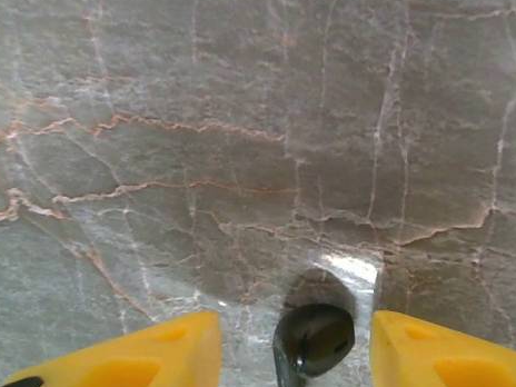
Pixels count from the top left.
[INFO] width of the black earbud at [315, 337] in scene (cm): 1.4
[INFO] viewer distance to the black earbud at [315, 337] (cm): 9.1
